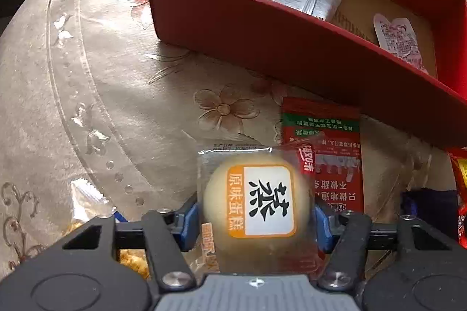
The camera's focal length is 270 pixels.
- in the photo, does the red box located at (x=212, y=18) have to go down or up to get to the orange label located at (x=260, y=192)?
= down
- Compared with 5.8 cm, is the orange label located at (x=260, y=192) wider?
= no
